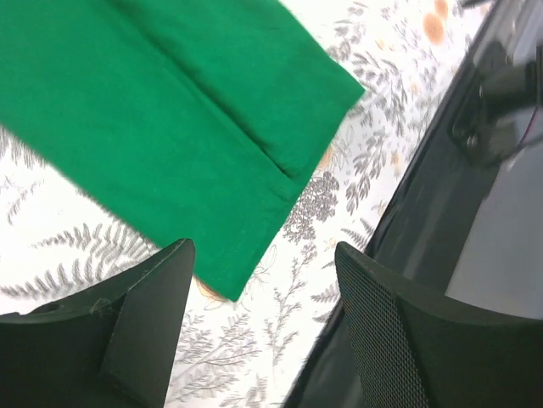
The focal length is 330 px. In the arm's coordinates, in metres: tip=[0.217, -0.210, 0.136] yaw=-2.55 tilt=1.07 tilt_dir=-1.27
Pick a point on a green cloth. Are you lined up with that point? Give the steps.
Green cloth: pixel (193, 114)
Spot straight below the gripper: (189, 246)
Gap right in the picture ≈ -0.004 m
Gap up in the picture ≈ 0.102 m
Picture right, in the arm's axes = (cos(yaw), sin(yaw)) = (cos(-2.55), sin(-2.55)) = (-0.830, -0.558)
Picture up, in the arm's axes = (-sin(yaw), cos(yaw)) = (0.558, -0.830)
Move = gap right × picture right + gap up × picture up = -0.004 × (-0.830, -0.558) + 0.102 × (0.558, -0.830) = (0.060, -0.082) m
Target = tip + move = (0.217, -0.210) + (0.060, -0.082) = (0.277, -0.292) m
Distance to move = √(0.060² + (-0.082)²) = 0.102 m
Lined up (within 0.02 m)? 0.102 ≥ 0.02, so no
